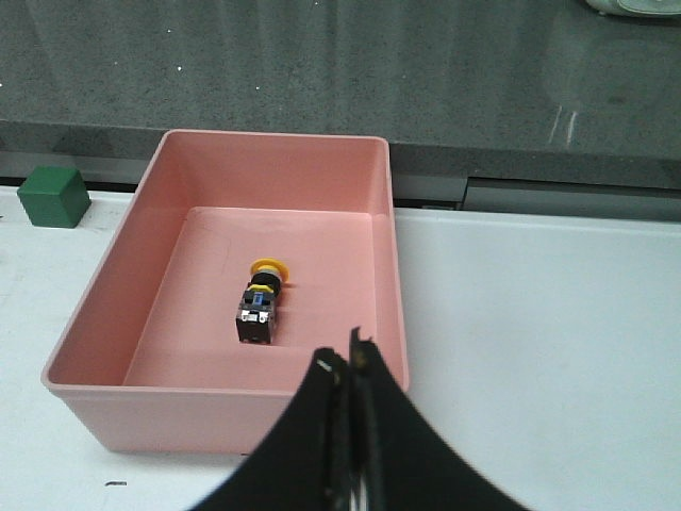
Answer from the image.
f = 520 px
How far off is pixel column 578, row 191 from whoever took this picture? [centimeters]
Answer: About 61.9 cm.
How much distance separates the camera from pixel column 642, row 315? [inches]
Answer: It's roughly 20.7 in from the lens.
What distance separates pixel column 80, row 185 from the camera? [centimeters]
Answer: 60.1 cm or so.
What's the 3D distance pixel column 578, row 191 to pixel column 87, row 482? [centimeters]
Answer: Best guess: 57.2 cm.
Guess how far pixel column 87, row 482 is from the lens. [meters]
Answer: Looks like 0.391 m.
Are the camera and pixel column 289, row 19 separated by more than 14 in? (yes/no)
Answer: Yes
